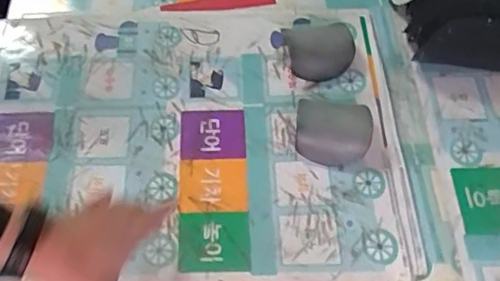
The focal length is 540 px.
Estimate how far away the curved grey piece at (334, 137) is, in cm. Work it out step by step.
Edges: (295, 134), (372, 134)
Real size ≈ 9.9 cm
Size in pixels = 372 − 295 = 77 px
Distance = focal length × real size ÷ size in pixels = 540 × 9.9 ÷ 77 = 69.4 cm
